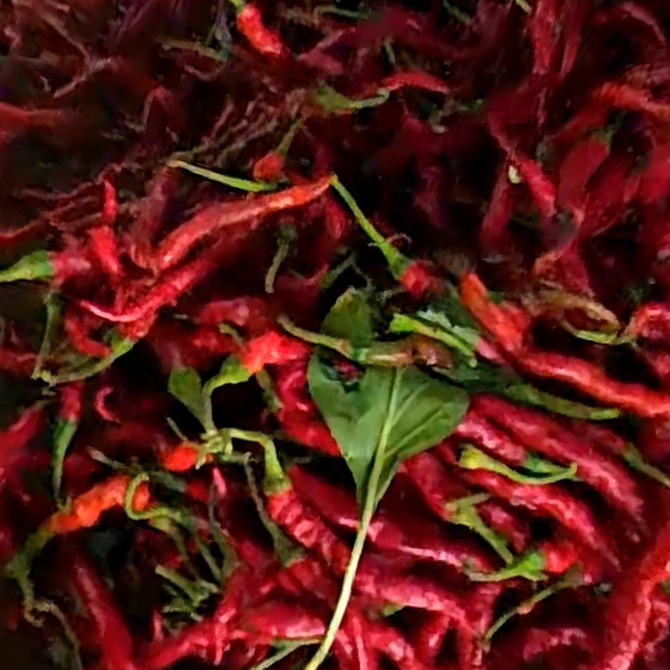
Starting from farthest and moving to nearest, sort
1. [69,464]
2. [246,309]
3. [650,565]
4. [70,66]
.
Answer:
[70,66] > [69,464] > [246,309] > [650,565]

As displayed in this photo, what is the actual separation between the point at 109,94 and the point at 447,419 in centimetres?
33.5

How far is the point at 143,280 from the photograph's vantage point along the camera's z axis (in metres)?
0.36

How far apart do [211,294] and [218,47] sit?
18.5 cm

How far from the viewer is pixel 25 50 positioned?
1.778ft

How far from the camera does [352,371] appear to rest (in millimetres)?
310

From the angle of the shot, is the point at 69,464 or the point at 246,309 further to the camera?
the point at 69,464

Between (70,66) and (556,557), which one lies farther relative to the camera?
(70,66)

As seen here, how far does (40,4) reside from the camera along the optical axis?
1.786 feet

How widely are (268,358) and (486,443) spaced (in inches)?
3.53

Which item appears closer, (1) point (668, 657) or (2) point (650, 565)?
(2) point (650, 565)

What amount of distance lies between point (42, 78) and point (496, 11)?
28.7cm

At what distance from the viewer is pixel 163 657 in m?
0.33

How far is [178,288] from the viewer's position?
358mm

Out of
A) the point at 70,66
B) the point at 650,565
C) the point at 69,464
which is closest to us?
the point at 650,565

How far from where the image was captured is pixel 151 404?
36.7 centimetres

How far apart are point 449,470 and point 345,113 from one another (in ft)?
0.66

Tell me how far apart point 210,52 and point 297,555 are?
30.1 cm

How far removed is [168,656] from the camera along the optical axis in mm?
332

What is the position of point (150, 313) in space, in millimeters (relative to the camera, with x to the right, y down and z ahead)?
(-80, -9, 361)

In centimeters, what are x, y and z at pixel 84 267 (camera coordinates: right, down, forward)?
(-10.8, -2.9, 35.7)

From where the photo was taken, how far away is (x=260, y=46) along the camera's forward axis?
1.486ft

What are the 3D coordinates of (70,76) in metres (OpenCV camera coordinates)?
(-0.168, -0.164, 0.527)
